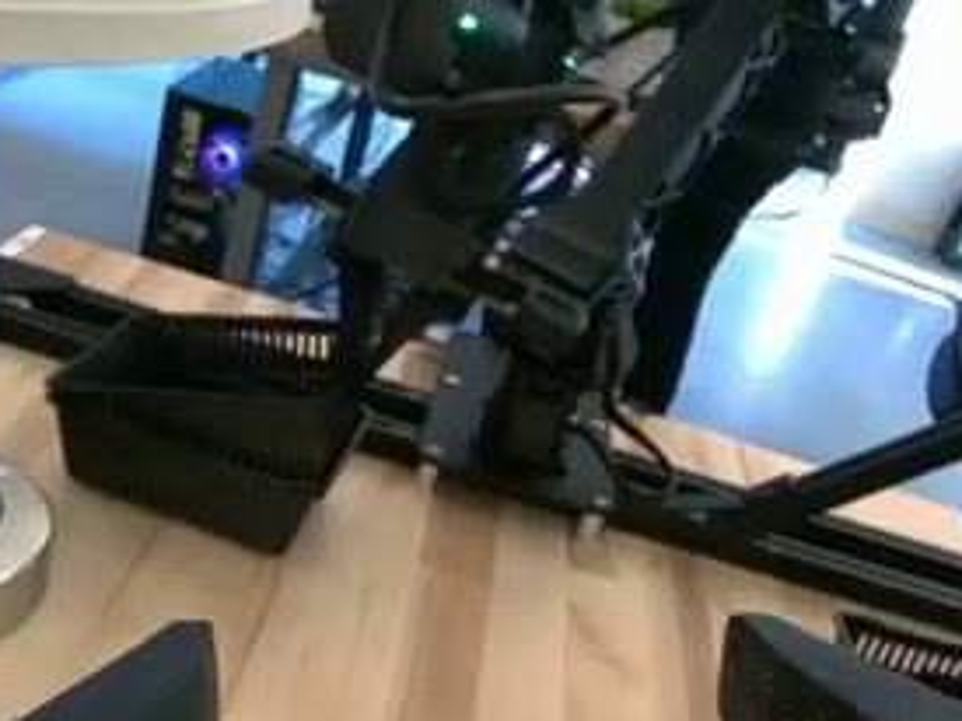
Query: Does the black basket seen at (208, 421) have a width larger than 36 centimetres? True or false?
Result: false
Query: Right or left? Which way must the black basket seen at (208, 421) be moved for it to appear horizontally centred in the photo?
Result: right
